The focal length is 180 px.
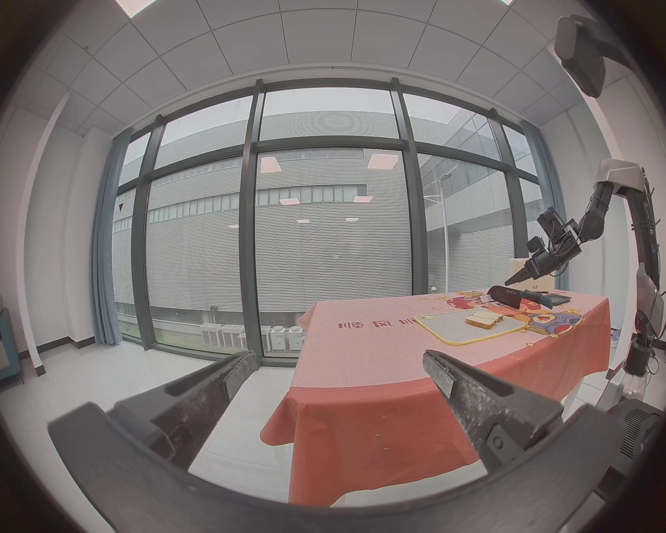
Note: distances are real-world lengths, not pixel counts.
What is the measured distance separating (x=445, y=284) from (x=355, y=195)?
1.155 meters

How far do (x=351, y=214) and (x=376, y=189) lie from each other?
1.078 ft

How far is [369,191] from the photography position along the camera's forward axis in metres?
1.516

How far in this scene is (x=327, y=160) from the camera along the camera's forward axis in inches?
59.00

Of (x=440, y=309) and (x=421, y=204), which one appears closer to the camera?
(x=440, y=309)

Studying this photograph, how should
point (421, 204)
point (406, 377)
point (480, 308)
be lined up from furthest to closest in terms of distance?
point (421, 204), point (480, 308), point (406, 377)

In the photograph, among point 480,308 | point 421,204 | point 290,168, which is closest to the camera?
point 480,308

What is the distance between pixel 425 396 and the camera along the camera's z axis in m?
0.187

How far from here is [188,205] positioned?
1477mm

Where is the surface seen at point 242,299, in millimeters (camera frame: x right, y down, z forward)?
(-730, 290, 1379)

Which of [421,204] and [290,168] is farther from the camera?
[290,168]

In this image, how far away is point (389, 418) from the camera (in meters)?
0.183

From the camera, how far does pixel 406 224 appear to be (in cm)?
152.6

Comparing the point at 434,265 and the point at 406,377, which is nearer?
the point at 406,377

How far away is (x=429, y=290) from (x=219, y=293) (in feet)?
6.324

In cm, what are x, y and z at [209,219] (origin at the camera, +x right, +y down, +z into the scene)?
(-115.0, -42.3, 148.8)

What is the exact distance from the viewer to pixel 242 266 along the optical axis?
4.515 feet

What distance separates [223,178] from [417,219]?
180.4 cm

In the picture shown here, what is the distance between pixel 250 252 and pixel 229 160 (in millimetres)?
960

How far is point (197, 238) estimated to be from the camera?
58.76 inches

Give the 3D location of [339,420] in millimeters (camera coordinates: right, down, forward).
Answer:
(10, 194, 182)

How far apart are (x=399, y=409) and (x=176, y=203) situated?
2.287 m

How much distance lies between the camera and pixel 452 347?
28.6 cm
